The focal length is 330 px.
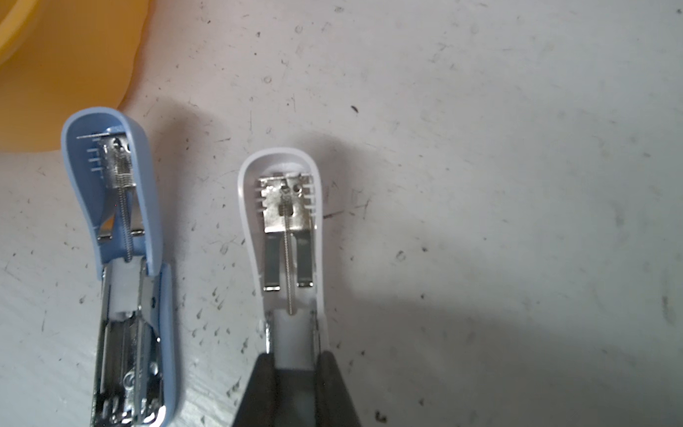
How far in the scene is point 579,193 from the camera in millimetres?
143

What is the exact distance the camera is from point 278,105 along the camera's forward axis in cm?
14.7

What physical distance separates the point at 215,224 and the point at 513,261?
0.388ft

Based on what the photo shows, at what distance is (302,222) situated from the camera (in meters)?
0.115

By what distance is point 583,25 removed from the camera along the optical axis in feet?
0.512

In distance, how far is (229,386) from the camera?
0.128m

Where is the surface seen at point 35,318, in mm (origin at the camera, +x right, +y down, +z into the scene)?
(-130, 42, 130)

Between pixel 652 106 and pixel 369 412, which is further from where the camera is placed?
pixel 652 106

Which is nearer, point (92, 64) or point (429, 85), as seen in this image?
point (92, 64)

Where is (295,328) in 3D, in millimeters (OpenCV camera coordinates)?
(-16, 35, 112)

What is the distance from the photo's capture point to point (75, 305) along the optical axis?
13.1 cm

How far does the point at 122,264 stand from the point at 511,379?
14.6 centimetres

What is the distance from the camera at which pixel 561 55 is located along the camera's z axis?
6.04 inches

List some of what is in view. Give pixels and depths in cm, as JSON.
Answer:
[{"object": "white stapler", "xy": [287, 216], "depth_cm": 11.5}]

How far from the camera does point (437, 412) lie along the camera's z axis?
12.9 cm

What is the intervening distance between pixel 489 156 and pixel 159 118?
147 millimetres

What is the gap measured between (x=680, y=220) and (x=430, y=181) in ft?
0.291

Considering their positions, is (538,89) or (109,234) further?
(538,89)
